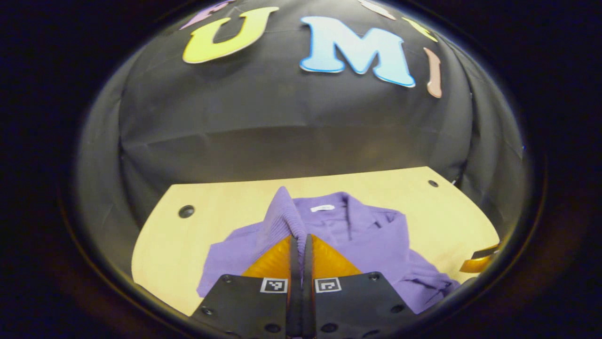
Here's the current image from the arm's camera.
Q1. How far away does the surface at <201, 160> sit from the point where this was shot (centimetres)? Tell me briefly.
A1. Maybe 44.5 cm.

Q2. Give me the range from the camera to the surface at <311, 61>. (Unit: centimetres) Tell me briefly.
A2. Its depth is about 31.4 cm.

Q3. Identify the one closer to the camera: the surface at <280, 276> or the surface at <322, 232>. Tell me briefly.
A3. The surface at <280, 276> is closer.

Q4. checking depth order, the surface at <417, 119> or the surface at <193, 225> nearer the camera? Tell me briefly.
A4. The surface at <193, 225> is closer to the camera.

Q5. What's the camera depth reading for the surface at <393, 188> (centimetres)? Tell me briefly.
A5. Estimated at 42.8 cm.

